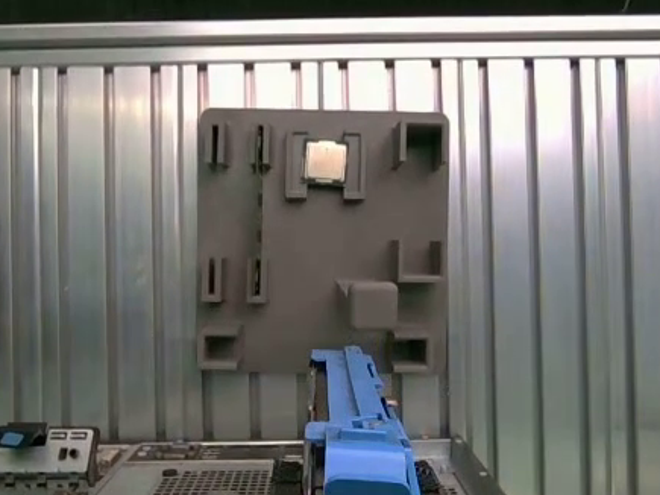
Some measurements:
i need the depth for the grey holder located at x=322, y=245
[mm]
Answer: Approximately 495 millimeters
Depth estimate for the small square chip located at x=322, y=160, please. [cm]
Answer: Approximately 48.3 centimeters
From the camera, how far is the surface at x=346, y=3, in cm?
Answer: Approximately 132.4 centimeters
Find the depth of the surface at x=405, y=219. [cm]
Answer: Approximately 49.7 centimeters
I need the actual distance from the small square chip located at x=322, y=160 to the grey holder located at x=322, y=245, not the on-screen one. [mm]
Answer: Approximately 69 millimeters
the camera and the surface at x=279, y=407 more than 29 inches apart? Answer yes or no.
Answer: No
